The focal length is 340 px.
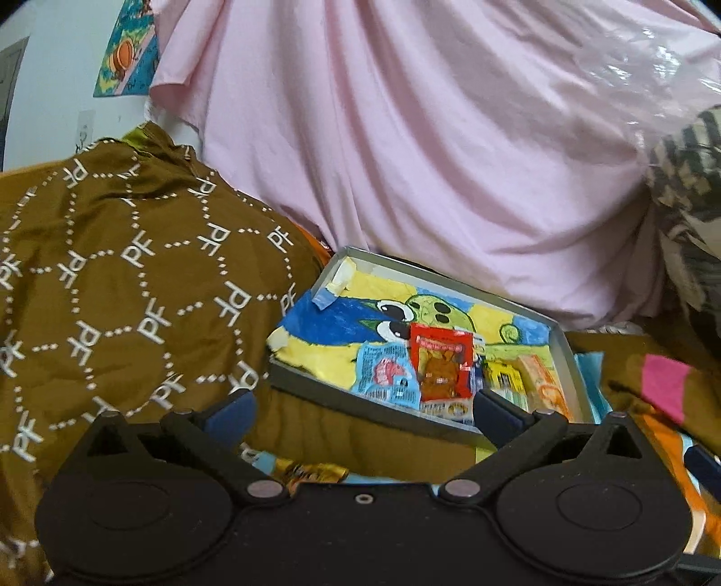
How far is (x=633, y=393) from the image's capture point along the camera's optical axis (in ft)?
1.046

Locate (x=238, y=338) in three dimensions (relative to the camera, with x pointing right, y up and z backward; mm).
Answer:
(-106, -23, -271)

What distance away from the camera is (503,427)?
109 mm

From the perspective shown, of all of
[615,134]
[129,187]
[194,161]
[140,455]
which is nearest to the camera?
[140,455]

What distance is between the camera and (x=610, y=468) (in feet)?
0.177

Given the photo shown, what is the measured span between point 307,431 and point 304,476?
0.181ft

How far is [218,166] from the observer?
0.404 meters

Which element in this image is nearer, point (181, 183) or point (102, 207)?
point (102, 207)

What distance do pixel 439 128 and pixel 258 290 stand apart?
0.330 meters

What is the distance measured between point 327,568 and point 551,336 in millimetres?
512

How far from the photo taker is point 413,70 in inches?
14.94

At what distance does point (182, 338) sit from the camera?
9.85 inches

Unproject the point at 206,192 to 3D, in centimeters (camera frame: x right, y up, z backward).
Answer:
(-16.7, 12.5, -31.2)

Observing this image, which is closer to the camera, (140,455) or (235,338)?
(140,455)

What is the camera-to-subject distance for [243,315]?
27.8 cm

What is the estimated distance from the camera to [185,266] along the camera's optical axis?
27.0cm

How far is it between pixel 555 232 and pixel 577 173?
12.0cm

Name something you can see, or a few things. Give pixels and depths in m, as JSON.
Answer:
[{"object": "light blue packet", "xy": [386, 375], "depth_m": 0.322}, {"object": "red packet", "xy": [444, 365], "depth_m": 0.354}, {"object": "pink sheet", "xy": [428, 158], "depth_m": 0.434}, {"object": "orange bar", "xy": [543, 388], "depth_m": 0.333}, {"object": "grey tray", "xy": [568, 361], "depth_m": 0.398}]
